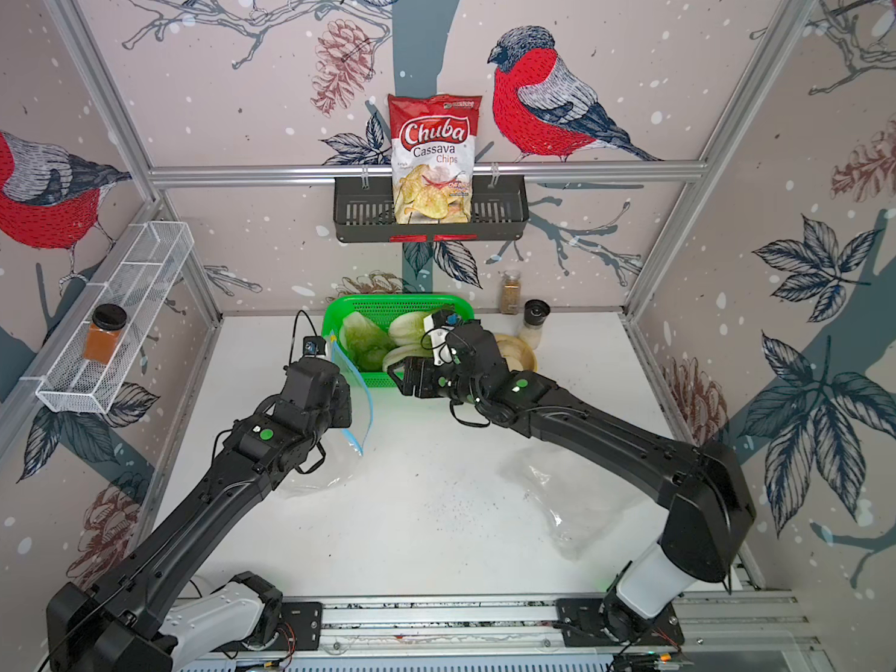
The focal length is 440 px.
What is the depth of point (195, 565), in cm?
44.6
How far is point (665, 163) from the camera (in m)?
0.960
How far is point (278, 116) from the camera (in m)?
0.890
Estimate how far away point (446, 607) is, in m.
0.778
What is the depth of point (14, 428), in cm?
59.5
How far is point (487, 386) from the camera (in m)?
0.618
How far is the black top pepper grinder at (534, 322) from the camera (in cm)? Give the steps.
Edge pixels: (532, 347), (537, 298)
Actual size ≈ 12.6 cm
Apparent size = √((537 − 532)² + (347 − 298)²) = 49 px
Depth = focal length × actual size / apparent size = 440 × 12.6 / 49 = 113.1 cm
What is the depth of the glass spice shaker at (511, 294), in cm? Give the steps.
Edge pixels: (511, 271), (511, 316)
Actual size ≈ 12.2 cm
Apparent size = 316 − 271 = 45 px
Depth = focal length × actual size / apparent size = 440 × 12.2 / 45 = 119.3 cm
